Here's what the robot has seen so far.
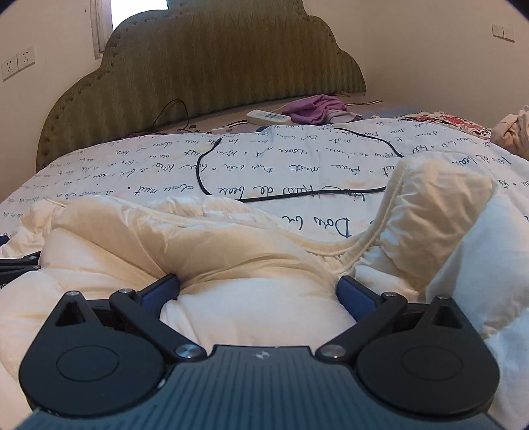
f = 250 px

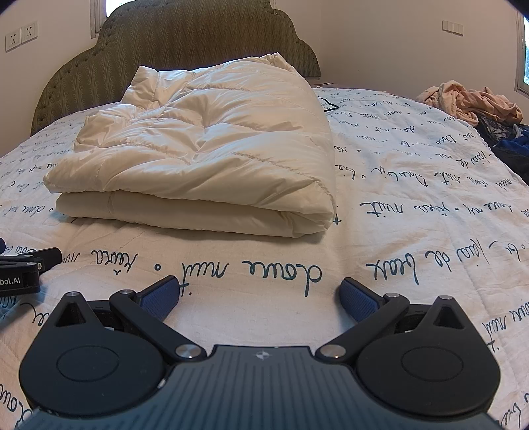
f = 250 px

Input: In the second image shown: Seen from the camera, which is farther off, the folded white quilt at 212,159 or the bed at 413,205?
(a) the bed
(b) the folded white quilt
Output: (a) the bed
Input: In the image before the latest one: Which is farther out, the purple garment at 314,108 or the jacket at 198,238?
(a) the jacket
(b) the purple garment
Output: (b) the purple garment
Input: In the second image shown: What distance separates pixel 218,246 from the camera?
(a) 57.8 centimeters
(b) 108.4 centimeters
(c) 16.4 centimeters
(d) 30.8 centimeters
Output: (c) 16.4 centimeters
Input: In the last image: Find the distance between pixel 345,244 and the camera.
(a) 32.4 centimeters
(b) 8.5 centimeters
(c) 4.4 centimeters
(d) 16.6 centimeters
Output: (d) 16.6 centimeters
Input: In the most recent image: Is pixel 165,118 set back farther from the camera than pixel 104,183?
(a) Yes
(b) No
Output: (a) Yes
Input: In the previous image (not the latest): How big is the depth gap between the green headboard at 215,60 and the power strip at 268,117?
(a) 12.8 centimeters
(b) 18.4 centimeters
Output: (b) 18.4 centimeters
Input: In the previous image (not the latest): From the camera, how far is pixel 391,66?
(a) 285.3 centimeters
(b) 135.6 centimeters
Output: (b) 135.6 centimeters
